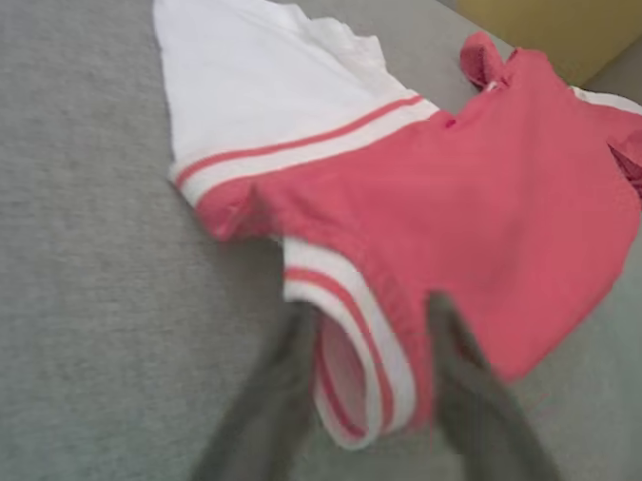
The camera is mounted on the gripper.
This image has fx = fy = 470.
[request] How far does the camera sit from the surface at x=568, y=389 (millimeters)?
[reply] 236 mm.
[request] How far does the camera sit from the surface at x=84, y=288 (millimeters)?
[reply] 129 mm.
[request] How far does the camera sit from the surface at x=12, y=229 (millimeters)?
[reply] 127 mm.
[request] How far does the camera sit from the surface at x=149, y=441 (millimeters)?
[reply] 120 mm.
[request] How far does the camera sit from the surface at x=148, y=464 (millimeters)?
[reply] 117 mm.
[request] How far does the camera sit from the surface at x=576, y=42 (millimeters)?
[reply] 821 mm.
